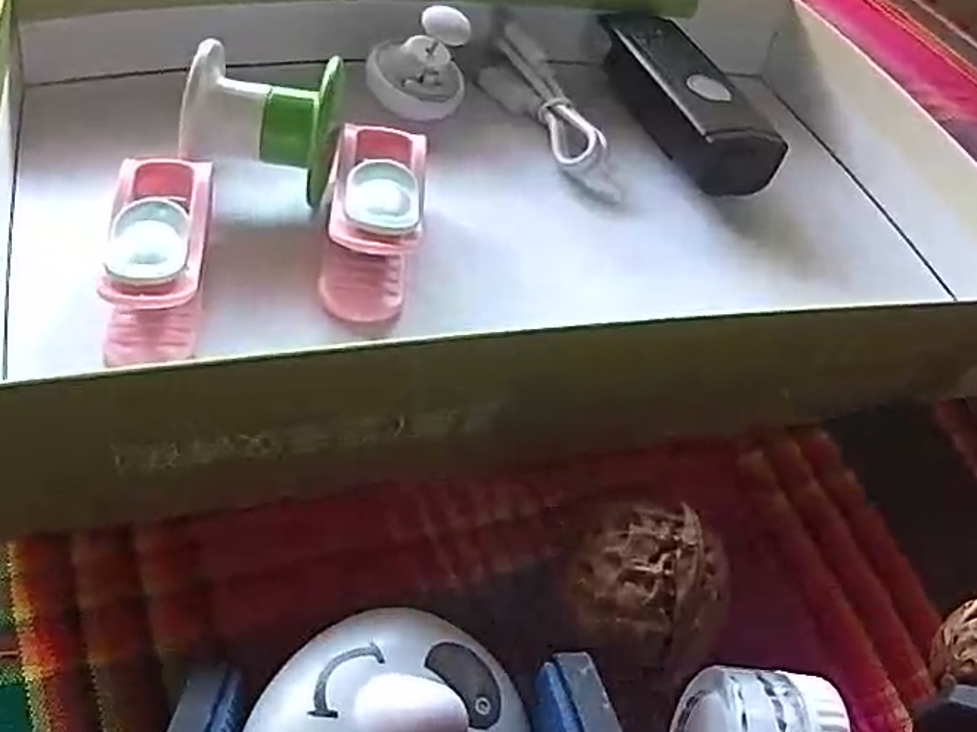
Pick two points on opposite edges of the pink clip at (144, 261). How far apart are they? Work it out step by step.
True span ≈ 1.7 cm
Endpoints: (104, 258), (201, 267)
Span in pixels = √((201 - 104)² + (267 - 258)²) = 97 px
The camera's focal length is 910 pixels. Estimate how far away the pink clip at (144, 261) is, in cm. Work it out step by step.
Distance = focal length × true span / span in pixels = 910 × 1.7 / 97 = 15.9 cm
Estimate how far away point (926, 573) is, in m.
0.158
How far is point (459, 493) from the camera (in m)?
0.155
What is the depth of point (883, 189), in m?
0.234
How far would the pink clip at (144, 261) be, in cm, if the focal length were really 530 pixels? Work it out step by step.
Distance = focal length × true span / span in pixels = 530 × 1.7 / 97 = 9.3 cm
